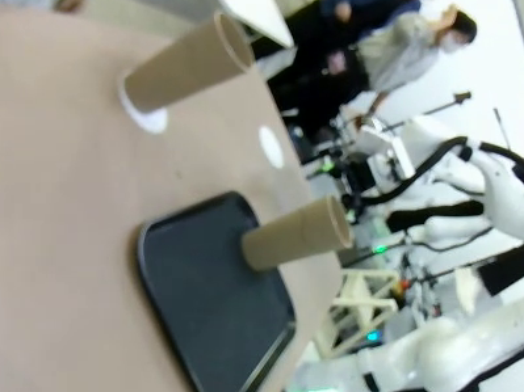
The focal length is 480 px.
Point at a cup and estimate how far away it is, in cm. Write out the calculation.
Location: (318, 228)
Edge pixels: (288, 214), (302, 258)
Apparent size = √((302 - 288)² + (258 - 214)²) = 46 px
Physical size ≈ 6.9 cm
Depth = focal length · physical size / apparent size = 480 · 6.9 / 46 = 72.0 cm
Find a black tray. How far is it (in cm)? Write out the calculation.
Location: (227, 317)
Edge pixels: (183, 211), (258, 389)
Apparent size = √((258 - 183)² + (389 - 211)²) = 193 px
Physical size ≈ 26.1 cm
Depth = focal length · physical size / apparent size = 480 · 26.1 / 193 = 64.9 cm
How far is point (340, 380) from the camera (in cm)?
107.0
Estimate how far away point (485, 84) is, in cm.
289.8
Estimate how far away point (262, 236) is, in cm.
73.0
